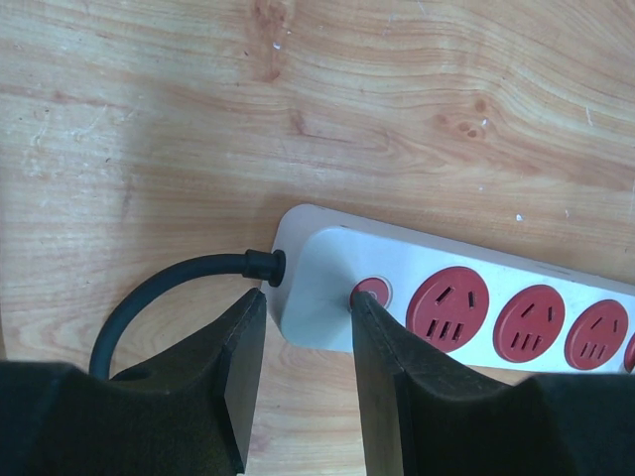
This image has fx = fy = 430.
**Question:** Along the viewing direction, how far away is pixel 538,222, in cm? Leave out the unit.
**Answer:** 20.7

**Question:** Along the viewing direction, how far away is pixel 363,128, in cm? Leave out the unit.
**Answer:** 16.4

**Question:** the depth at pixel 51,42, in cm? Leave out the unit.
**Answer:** 12.4

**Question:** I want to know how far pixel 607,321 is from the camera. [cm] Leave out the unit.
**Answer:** 19.8

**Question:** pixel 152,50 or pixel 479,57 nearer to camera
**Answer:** pixel 152,50

